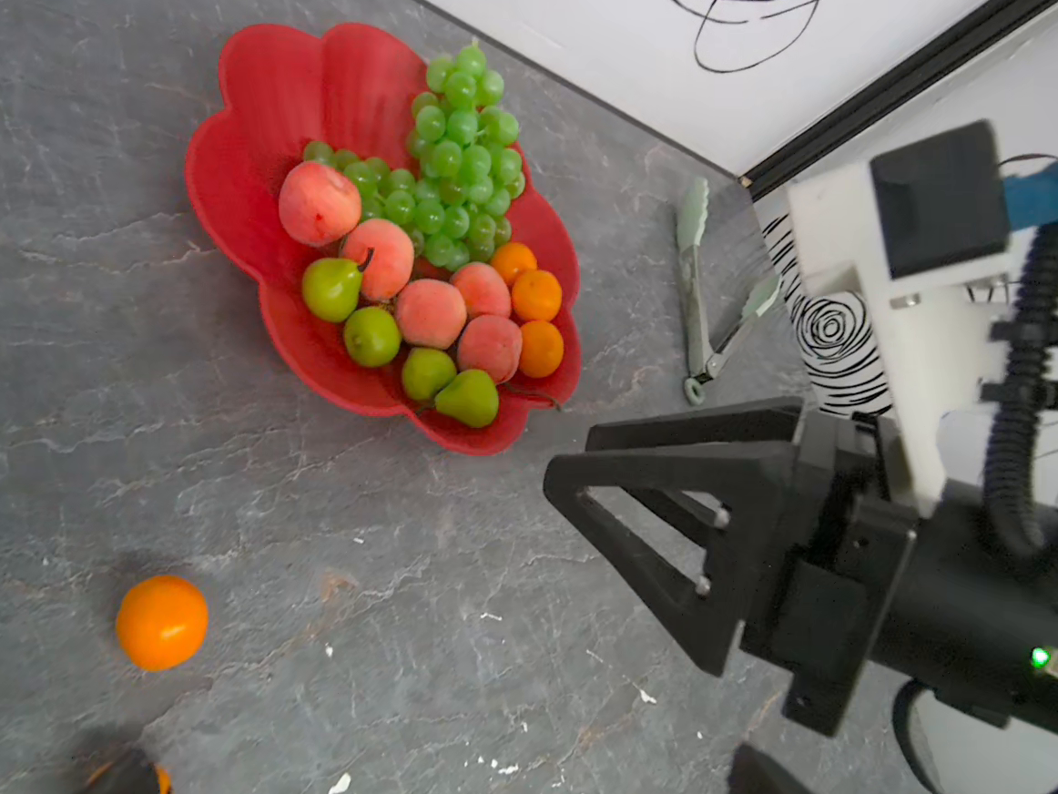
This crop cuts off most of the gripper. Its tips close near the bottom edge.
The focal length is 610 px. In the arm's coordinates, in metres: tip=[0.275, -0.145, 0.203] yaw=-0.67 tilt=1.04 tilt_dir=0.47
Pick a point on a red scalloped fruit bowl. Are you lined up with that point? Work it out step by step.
Red scalloped fruit bowl: at (258, 148)
Going straight down, the gripper lands at: (161, 746)
Gap right in the image ≈ -0.006 m, after correcting for the viewing angle (in raw pixels, the point is right of the landing spot)
Gap up in the image ≈ 0.271 m
Image right, in the arm's axes = (cos(yaw), sin(yaw)) = (cos(-0.67), sin(-0.67)) = (0.784, -0.621)
Image up, in the arm's axes = (-sin(yaw), cos(yaw)) = (0.621, 0.784)
Move = gap right * image right + gap up * image up = -0.006 * (0.784, -0.621) + 0.271 * (0.621, 0.784) = (0.164, 0.216) m
Target = tip + move = (0.275, -0.145) + (0.164, 0.216) = (0.439, 0.071) m
Distance to move = sqrt(0.164^2 + 0.216^2) = 0.271 m
Lined up (within 0.02 m)? 0.271 >= 0.02, so no
